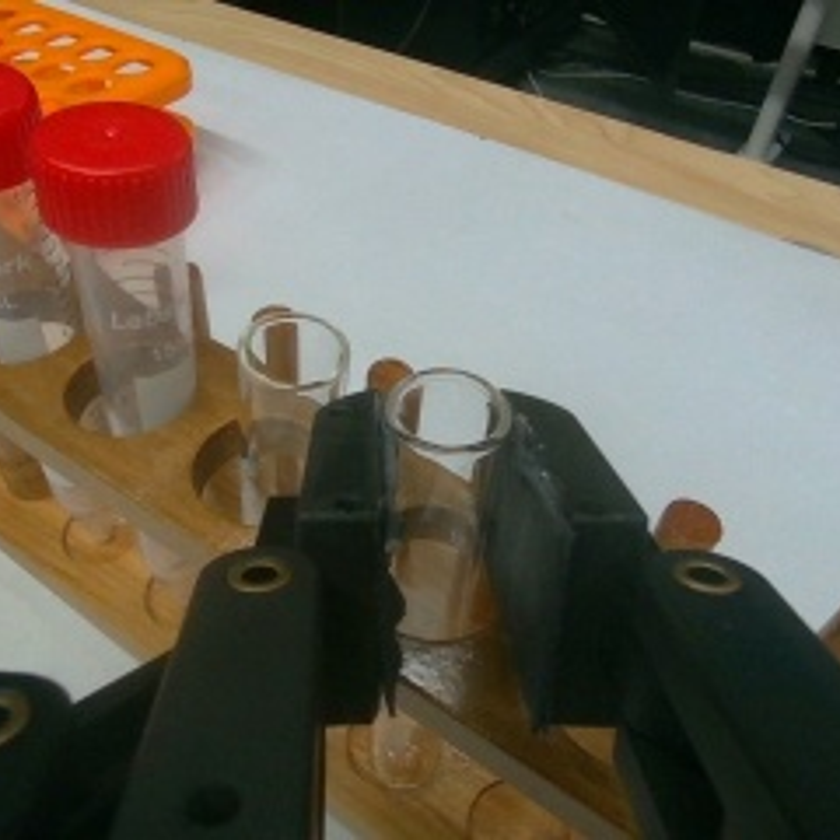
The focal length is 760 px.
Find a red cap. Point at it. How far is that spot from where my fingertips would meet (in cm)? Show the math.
Where the fingertips would meet: pixel (422, 477), depth ≈ 11.2 cm
Red cap: pixel (110, 148), depth ≈ 9.5 cm
Ahead = object depth − fingertip depth = 9.5 − 11.2 = -1.7 cm
Right of the fingertips ≈ -4.1 cm
Down from the fingertips ≈ -4.3 cm
Total distance = √(ahead² + right² + down²) = √((-1.7)² + (-4.1)² + (-4.3)²) = 6.2 cm
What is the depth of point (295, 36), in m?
0.487
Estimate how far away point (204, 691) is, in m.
0.057
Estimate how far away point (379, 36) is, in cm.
145.7
